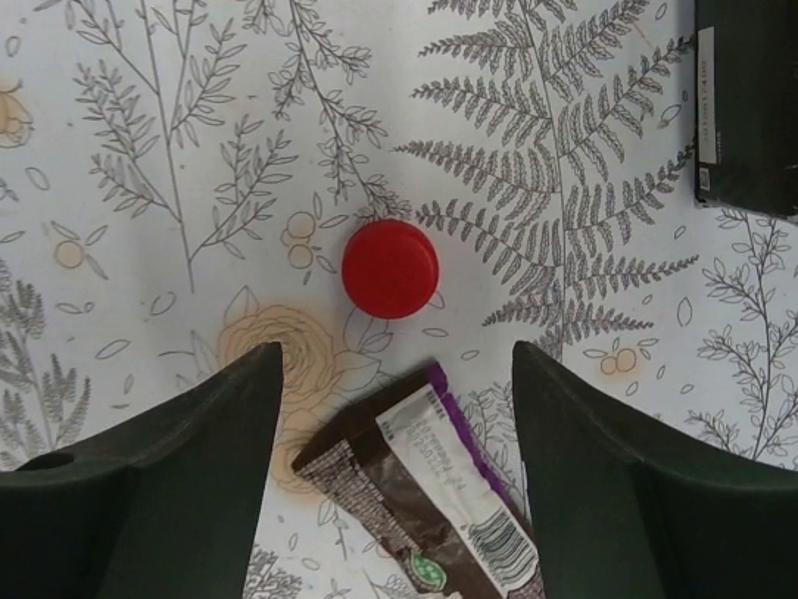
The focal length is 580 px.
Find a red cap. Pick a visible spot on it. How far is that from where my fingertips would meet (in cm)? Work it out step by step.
Where the fingertips would meet: at (395, 356), depth ≈ 14.9 cm
Red cap: at (389, 270), depth ≈ 18.7 cm
Ahead = object depth - fingertip depth = 18.7 - 14.9 = 3.8 cm
Right of the fingertips ≈ -0.2 cm
Down from the fingertips ≈ -2.3 cm
Straight-line distance = sqrt(ahead^2 + right^2 + down^2) = sqrt(3.8^2 + (-0.2)^2 + (-2.3)^2) = 4.4 cm
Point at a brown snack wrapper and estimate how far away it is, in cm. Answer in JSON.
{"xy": [438, 504], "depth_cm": 19.8}
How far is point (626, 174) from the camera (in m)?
0.193
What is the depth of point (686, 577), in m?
0.060
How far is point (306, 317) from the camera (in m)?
0.199
